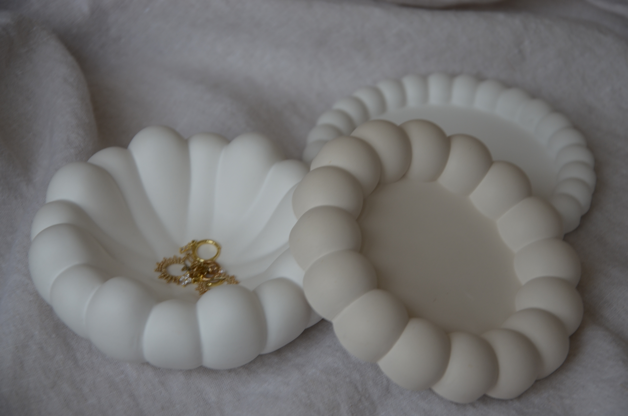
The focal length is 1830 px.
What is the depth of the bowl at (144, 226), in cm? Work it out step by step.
Edge pixels: (30, 272), (303, 272)
Actual size ≈ 10.8 cm
Size in the image = 303 - 30 = 273 px
Depth = focal length × actual size / size in the image = 1830 × 10.8 / 273 = 72.4 cm
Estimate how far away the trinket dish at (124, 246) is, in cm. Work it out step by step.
Edge pixels: (30, 271), (302, 271)
Actual size ≈ 10.7 cm
Size in the image = 302 - 30 = 272 px
Depth = focal length × actual size / size in the image = 1830 × 10.7 / 272 = 72.0 cm
